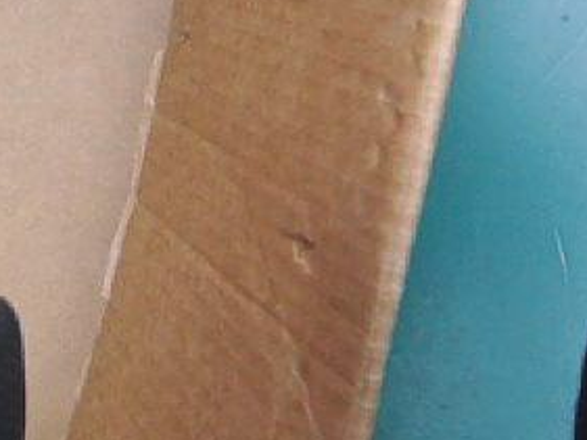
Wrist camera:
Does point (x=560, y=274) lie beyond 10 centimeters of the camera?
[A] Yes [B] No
[A]

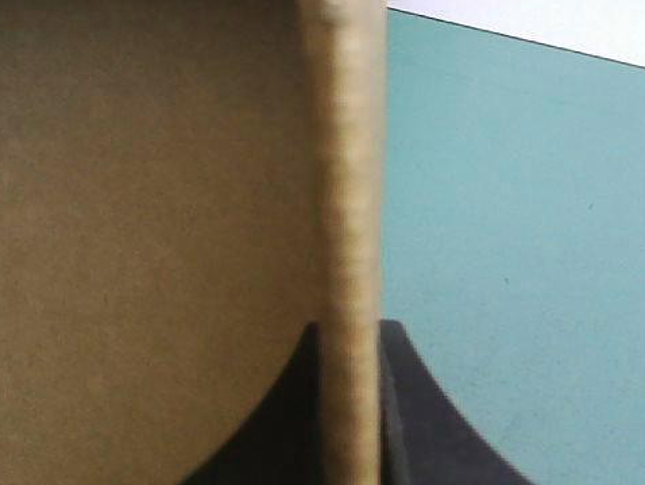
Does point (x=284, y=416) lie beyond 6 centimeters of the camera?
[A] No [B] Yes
[B]

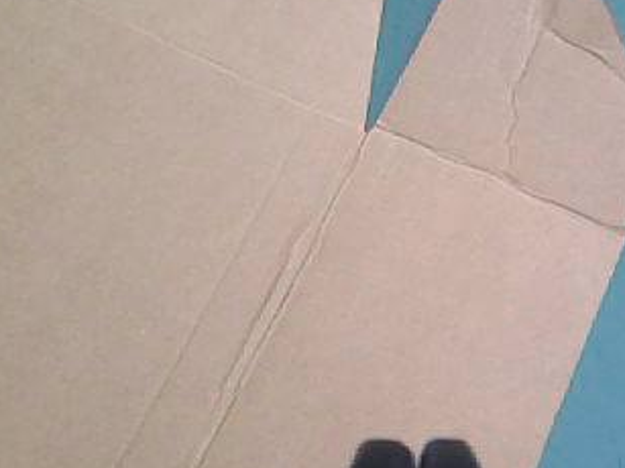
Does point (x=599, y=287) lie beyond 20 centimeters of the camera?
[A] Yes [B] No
[A]

